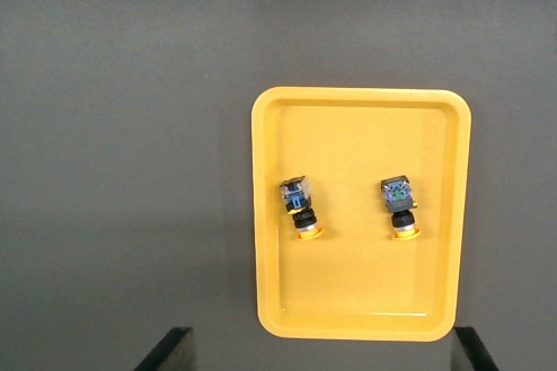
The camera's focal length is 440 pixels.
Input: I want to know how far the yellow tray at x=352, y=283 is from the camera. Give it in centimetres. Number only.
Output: 60.0
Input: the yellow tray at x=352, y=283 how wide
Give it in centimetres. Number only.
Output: 26.1
